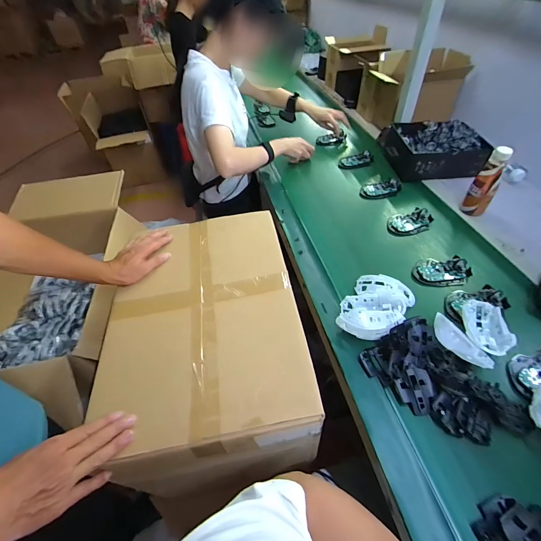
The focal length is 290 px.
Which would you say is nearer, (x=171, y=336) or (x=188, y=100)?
(x=171, y=336)

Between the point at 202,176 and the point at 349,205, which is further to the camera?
the point at 202,176

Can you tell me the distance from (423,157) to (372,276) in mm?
472

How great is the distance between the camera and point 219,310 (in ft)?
1.812

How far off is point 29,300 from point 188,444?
80.9 cm

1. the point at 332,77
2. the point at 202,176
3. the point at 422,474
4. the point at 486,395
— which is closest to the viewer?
the point at 422,474

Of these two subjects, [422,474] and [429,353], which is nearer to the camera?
[422,474]

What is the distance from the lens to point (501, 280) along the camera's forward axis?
61.8cm

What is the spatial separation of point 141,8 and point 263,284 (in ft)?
8.611

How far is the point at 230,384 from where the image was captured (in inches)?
17.92

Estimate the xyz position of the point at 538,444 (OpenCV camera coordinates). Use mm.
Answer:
(361, 234, 395)

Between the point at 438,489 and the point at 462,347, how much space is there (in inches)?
8.00

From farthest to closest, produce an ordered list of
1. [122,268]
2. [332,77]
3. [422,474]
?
1. [332,77]
2. [122,268]
3. [422,474]

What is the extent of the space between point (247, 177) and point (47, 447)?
963mm

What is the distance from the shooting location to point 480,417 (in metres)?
0.432

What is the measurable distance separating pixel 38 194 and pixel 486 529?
1317 mm

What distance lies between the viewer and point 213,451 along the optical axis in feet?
1.433

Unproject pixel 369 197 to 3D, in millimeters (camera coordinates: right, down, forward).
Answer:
(285, -210, 841)

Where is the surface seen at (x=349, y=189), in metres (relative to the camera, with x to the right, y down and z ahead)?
(0.238, -0.245, 0.883)

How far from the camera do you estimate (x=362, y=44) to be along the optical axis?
55.78 inches

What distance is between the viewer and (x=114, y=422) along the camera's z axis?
41.8cm

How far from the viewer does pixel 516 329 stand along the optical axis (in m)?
0.606

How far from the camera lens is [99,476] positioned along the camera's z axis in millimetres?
400
